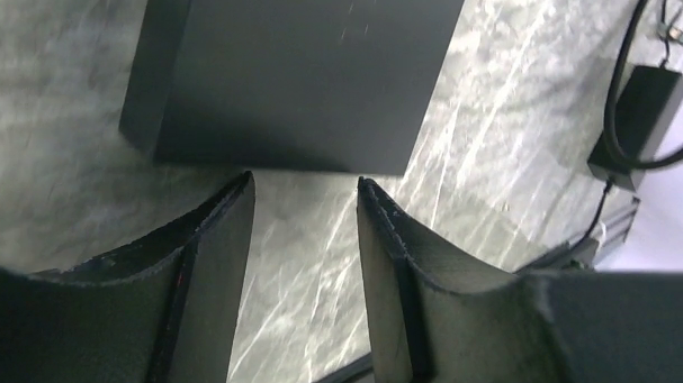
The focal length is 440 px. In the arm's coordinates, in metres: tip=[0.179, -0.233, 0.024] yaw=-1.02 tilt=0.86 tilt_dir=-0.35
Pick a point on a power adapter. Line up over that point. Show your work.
Power adapter: pixel (649, 101)
Where the gripper would land: (277, 169)
Error right in the image ≈ 0.381 m
Error up in the image ≈ -0.048 m (measured parallel to the ground, though from here the point appears above the landing spot)
Image right, in the arm's axes = (cos(yaw), sin(yaw)) = (cos(-1.02), sin(-1.02)) = (0.523, -0.852)
Image up, in the arm's axes = (-sin(yaw), cos(yaw)) = (0.852, 0.523)
Move = error right * image right + error up * image up = 0.381 * (0.523, -0.852) + (-0.048) * (0.852, 0.523) = (0.158, -0.350) m
Target = tip + move = (0.179, -0.233) + (0.158, -0.350) = (0.337, -0.583) m
Distance to move = sqrt(0.158^2 + (-0.350)^2) = 0.384 m
Lined up before the move (within 0.02 m)? 0.384 >= 0.02, so no
